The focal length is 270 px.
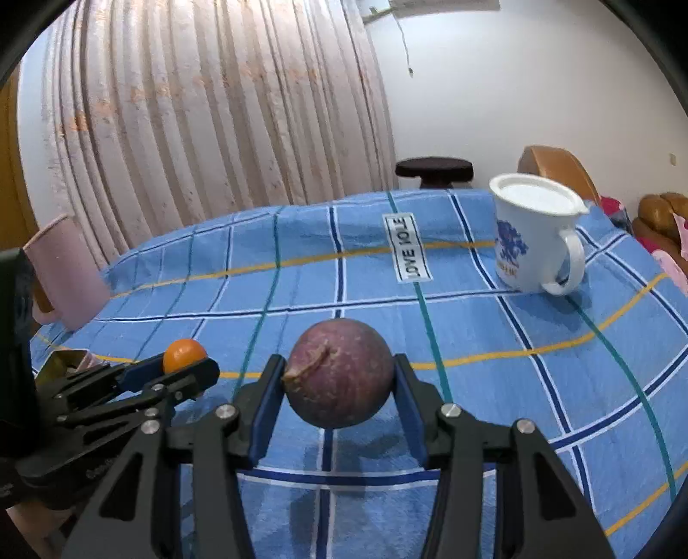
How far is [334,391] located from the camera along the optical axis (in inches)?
3.51

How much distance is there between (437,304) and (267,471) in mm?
192

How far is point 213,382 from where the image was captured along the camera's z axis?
149 mm

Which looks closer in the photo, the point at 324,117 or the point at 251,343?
the point at 251,343

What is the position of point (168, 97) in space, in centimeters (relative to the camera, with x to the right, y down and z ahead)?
(-75.2, -88.9, 74.9)

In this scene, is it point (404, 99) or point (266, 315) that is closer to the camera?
point (266, 315)

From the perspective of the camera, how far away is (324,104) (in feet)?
4.835

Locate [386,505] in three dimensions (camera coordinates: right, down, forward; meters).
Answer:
(0.026, 0.108, 0.101)

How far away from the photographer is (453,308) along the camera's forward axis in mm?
217

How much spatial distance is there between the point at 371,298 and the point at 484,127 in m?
2.335

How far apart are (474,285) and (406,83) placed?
96.73 inches

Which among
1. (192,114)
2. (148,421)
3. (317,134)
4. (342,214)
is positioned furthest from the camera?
(317,134)

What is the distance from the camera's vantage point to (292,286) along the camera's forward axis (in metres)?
0.288

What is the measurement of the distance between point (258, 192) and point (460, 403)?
1.436 m

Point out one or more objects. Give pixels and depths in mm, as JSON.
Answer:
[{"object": "orange fruit", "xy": [184, 353], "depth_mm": 151}, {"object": "round purple fruit", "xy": [339, 372], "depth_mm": 91}]

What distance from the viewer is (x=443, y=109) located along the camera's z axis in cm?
173.7

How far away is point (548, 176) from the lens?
2.426 ft

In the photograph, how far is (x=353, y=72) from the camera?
153.8 centimetres
